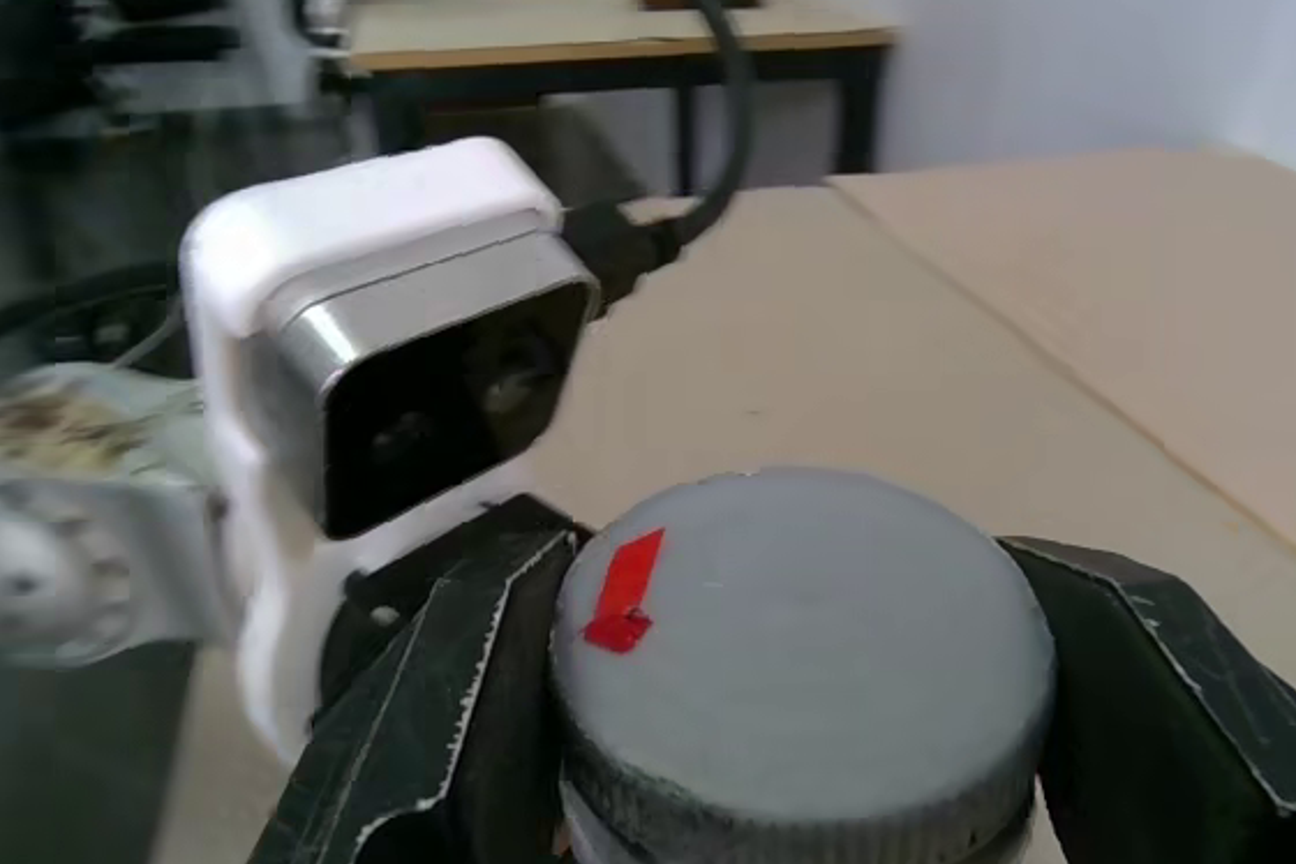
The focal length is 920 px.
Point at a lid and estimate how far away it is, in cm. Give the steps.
Position in the image: (802, 666)
Endpoints: (555, 682), (1049, 682)
Size in pixels = 1049 − 555 = 494 px
Physical size ≈ 4.3 cm
Depth = focal length × physical size ÷ size in pixels = 920 × 4.3 ÷ 494 = 8.0 cm
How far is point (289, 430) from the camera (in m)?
0.118
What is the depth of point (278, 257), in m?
0.106
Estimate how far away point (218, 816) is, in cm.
24.5
